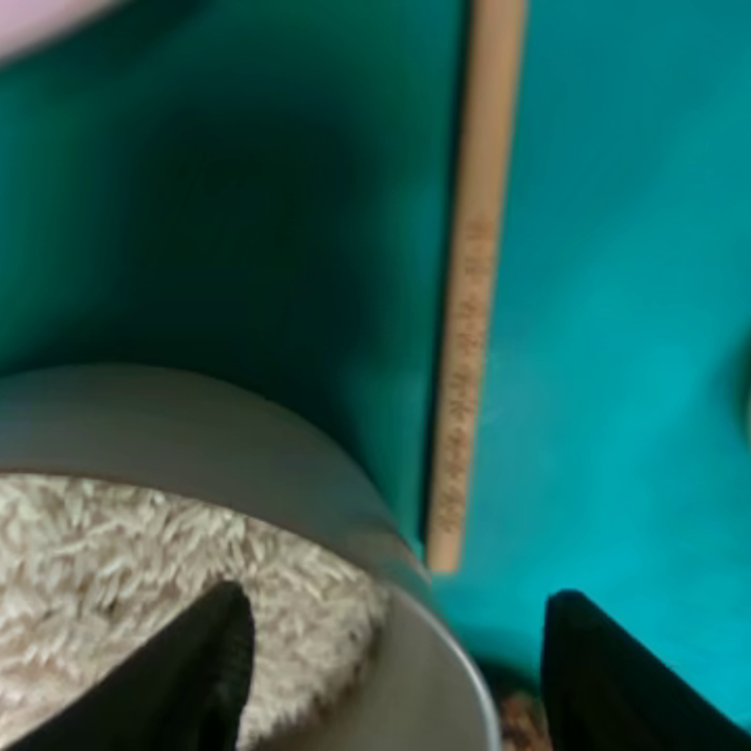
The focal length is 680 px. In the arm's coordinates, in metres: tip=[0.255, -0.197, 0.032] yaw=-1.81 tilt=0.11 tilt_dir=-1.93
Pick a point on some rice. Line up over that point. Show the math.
Rice: pixel (30, 570)
Where the gripper would land: (379, 506)
Gap right in the picture ≈ -0.063 m
Gap up in the picture ≈ -0.013 m
Picture right, in the arm's axes = (cos(yaw), sin(yaw)) = (cos(-1.81), sin(-1.81)) = (-0.237, -0.972)
Picture up, in the arm's axes = (-sin(yaw), cos(yaw)) = (0.972, -0.237)
Move = gap right · picture right + gap up · picture up = -0.063 · (-0.237, -0.972) + (-0.013) · (0.972, -0.237) = (0.002, 0.064) m
New position = tip + move = (0.255, -0.197) + (0.002, 0.064) = (0.257, -0.133) m
Length of the move = √(0.002² + 0.064²) = 0.064 m
Lined up before the move (within 0.02 m)? 0.064 ≥ 0.02, so no
